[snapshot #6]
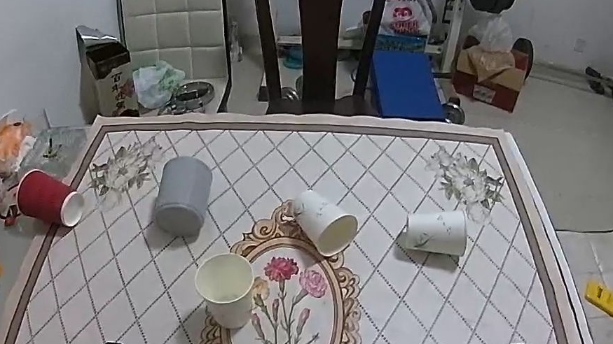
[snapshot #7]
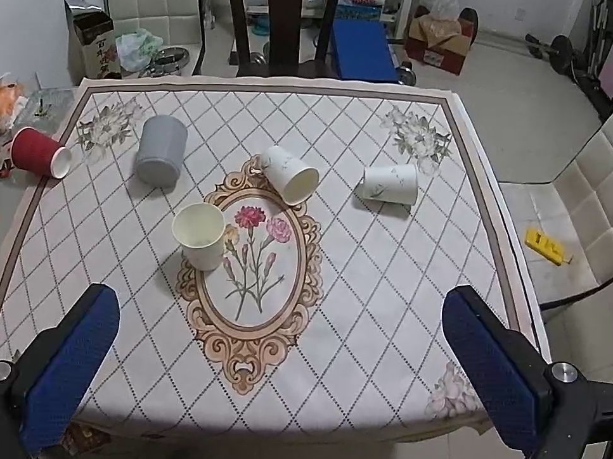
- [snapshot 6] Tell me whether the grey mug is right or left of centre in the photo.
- Left.
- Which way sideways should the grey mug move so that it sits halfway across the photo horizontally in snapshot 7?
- Right.
